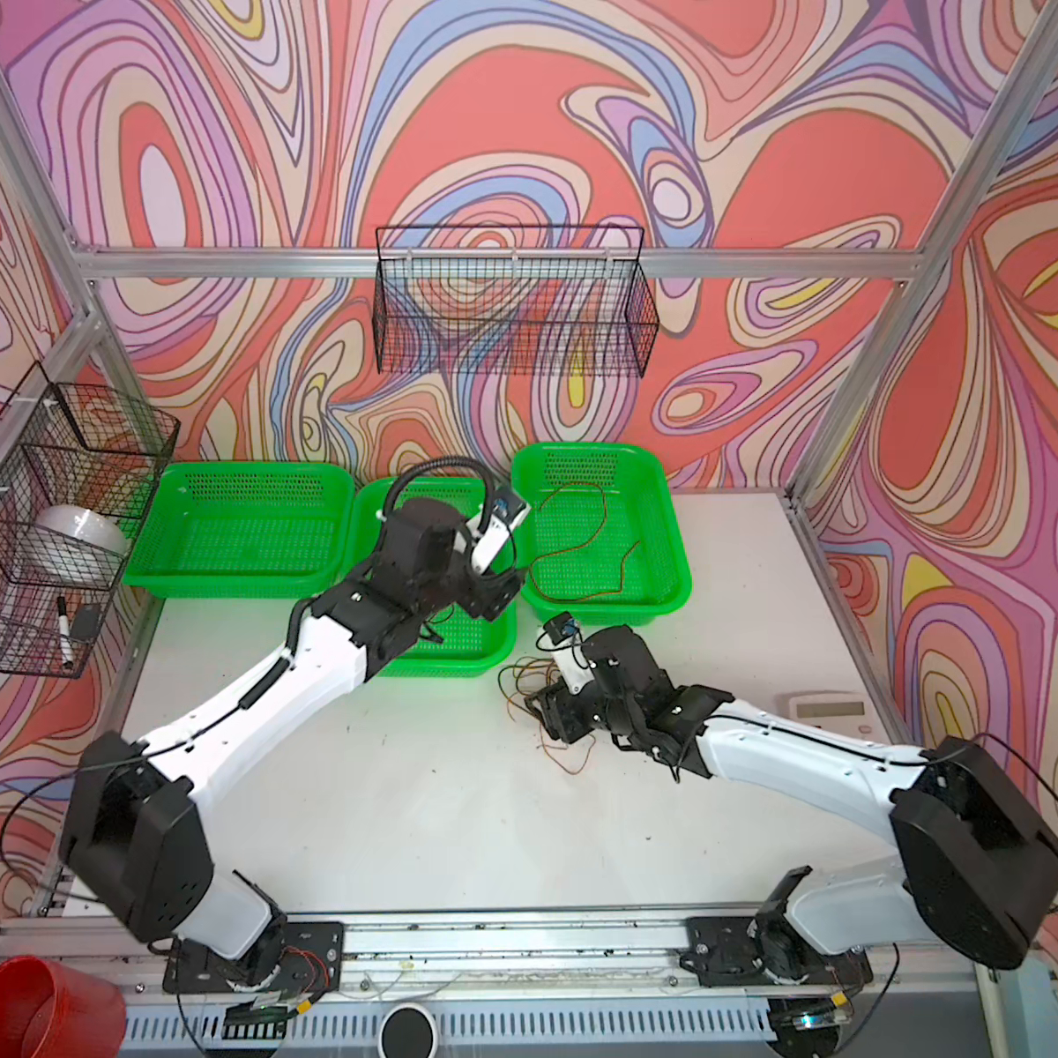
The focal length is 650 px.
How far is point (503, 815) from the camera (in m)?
0.848
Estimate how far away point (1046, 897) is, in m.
0.438
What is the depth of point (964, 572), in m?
0.868
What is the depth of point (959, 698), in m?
0.873
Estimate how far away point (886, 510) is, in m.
1.031
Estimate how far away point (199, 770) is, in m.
0.437
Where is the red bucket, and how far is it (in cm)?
(52, 1002), 59.4 cm
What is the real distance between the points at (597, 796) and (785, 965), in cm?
28.5
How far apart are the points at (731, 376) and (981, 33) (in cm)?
48.6
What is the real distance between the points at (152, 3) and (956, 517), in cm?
118.3
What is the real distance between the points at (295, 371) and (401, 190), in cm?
33.8
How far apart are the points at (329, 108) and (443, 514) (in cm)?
57.9
